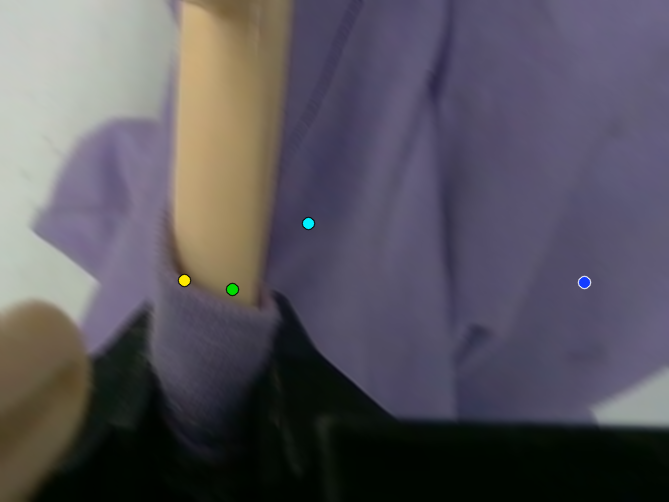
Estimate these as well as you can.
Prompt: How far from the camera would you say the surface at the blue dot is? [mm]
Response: 226 millimetres

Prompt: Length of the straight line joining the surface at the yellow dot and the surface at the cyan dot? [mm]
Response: 100 millimetres

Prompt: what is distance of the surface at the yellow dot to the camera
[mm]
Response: 96 millimetres

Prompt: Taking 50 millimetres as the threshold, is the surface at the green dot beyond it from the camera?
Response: yes

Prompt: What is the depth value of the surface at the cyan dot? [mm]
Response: 194 millimetres

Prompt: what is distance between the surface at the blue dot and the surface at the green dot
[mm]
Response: 155 millimetres

